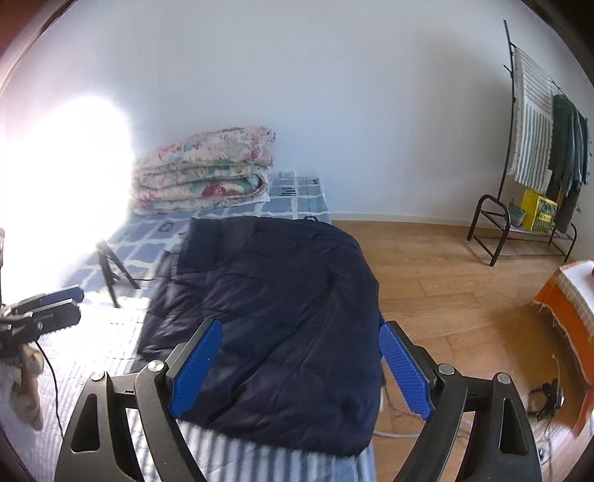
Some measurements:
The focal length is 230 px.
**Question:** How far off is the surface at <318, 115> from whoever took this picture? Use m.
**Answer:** 1.132

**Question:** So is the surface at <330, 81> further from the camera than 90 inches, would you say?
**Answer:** no

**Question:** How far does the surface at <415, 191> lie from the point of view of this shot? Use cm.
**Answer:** 137.4

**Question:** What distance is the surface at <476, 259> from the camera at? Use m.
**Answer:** 1.126

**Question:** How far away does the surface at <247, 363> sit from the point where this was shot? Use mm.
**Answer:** 211

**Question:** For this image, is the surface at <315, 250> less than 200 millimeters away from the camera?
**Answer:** no

